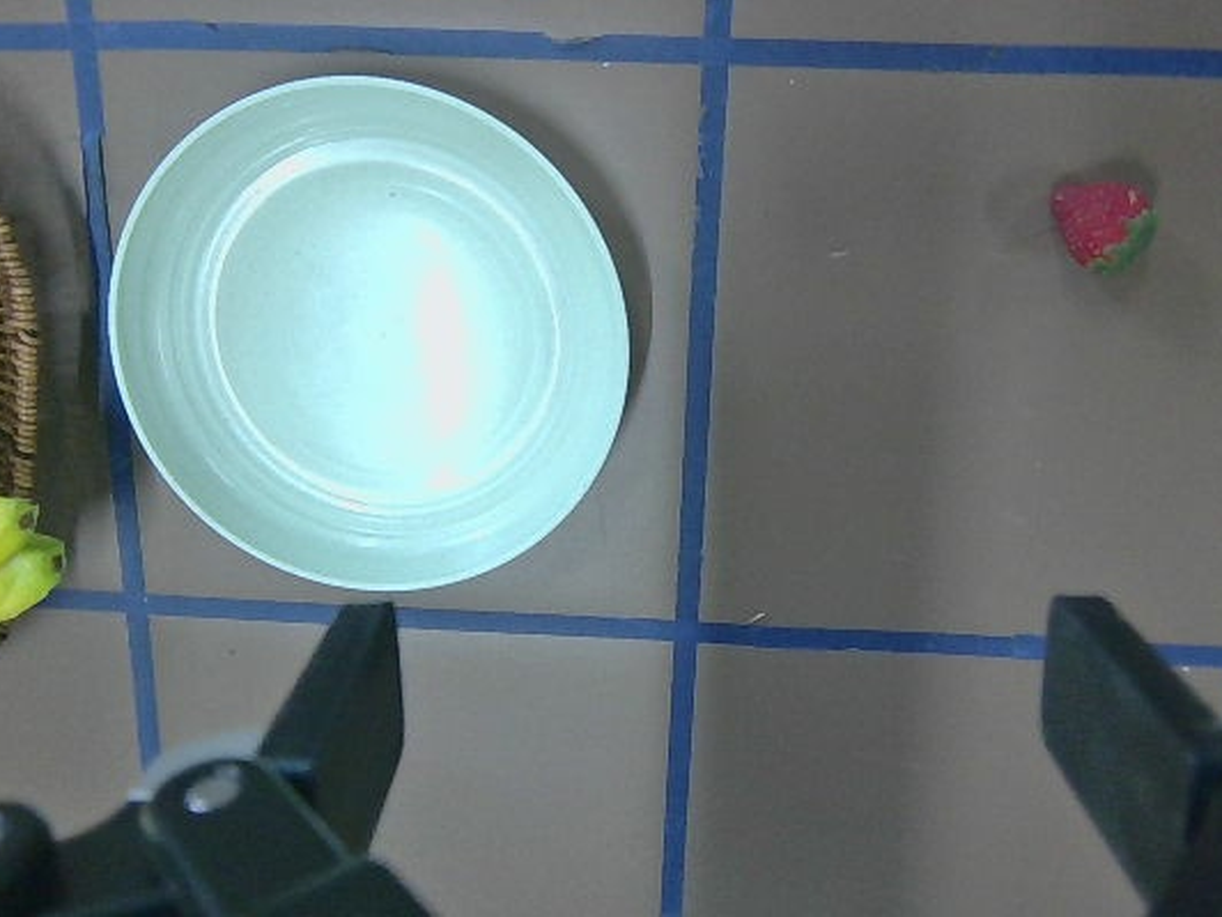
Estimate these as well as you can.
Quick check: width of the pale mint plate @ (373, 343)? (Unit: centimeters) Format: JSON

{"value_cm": 19.3}

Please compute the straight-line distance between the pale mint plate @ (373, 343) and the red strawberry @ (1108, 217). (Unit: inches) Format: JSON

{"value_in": 10.8}

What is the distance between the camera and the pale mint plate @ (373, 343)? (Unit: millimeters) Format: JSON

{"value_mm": 419}

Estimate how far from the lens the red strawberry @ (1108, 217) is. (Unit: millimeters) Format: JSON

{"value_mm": 373}

